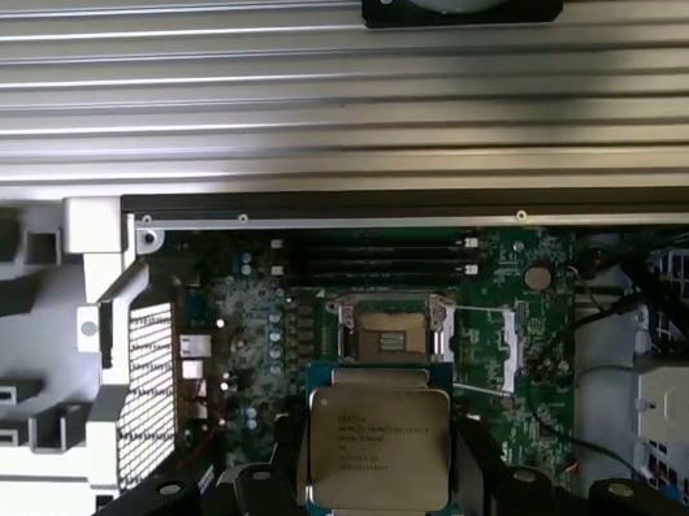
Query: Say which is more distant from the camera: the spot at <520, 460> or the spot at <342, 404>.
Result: the spot at <520, 460>
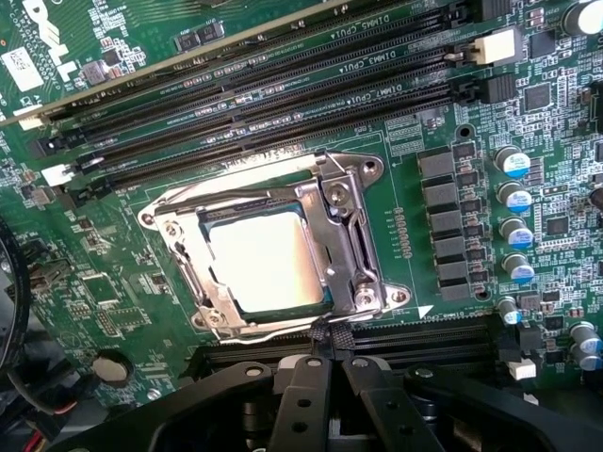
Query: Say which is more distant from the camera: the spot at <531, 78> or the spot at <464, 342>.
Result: the spot at <464, 342>
